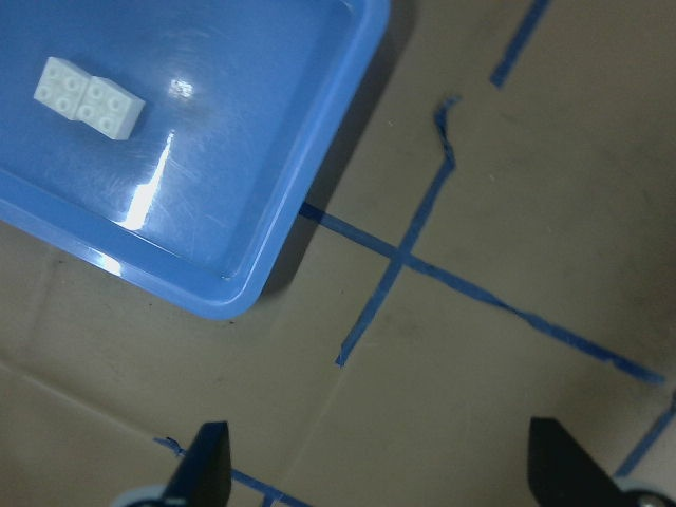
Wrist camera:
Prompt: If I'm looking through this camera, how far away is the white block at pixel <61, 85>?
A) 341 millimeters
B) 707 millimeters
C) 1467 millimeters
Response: A)

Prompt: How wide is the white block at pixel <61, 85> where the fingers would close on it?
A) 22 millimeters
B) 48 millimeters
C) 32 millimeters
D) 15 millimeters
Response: C)

